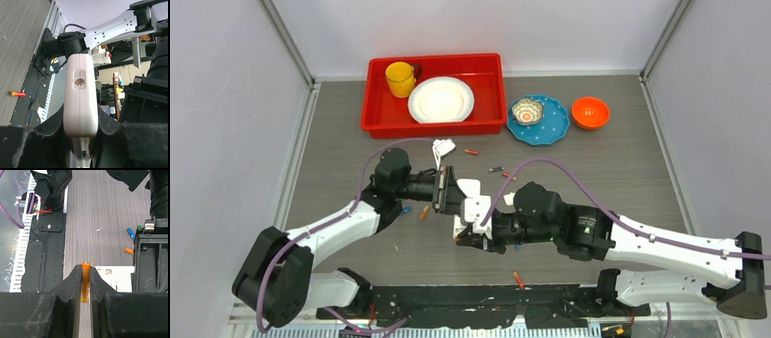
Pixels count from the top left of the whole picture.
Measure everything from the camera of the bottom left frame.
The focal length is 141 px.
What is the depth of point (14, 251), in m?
0.37
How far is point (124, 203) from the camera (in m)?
0.47
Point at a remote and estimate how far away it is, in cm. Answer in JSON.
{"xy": [114, 275], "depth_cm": 16.3}
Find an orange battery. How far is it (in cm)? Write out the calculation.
Position in the image: (85, 280)
Endpoints: (85, 302), (85, 261)
Size in the image = 302 - 261 = 41 px
True size ≈ 3.7 cm
Depth = focal length * true size / size in the image = 141 * 3.7 / 41 = 12.7 cm
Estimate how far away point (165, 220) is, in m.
0.14
